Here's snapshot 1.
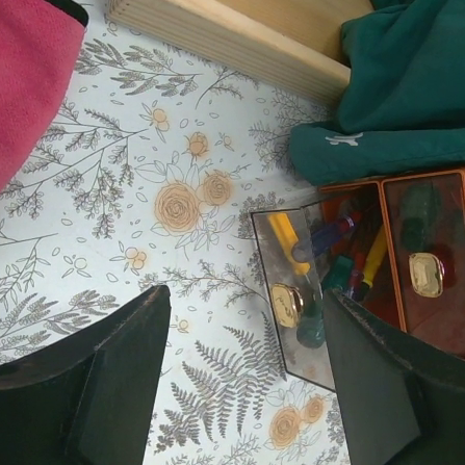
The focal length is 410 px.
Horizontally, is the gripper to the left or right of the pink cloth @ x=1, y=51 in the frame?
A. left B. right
B
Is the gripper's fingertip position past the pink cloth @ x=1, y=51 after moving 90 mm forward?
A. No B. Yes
A
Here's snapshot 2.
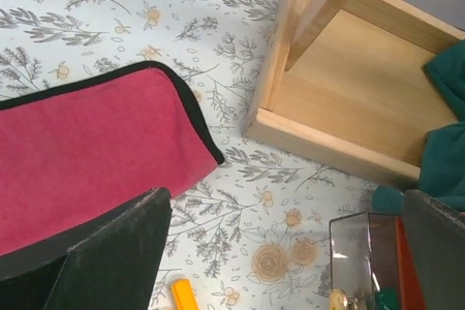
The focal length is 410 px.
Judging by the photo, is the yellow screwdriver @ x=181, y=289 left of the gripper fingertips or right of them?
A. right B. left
B
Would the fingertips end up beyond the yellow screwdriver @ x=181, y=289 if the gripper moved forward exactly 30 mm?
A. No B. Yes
A
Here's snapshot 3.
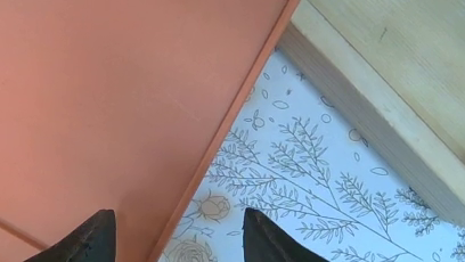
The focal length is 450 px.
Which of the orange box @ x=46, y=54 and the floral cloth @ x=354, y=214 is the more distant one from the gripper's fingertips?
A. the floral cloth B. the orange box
A
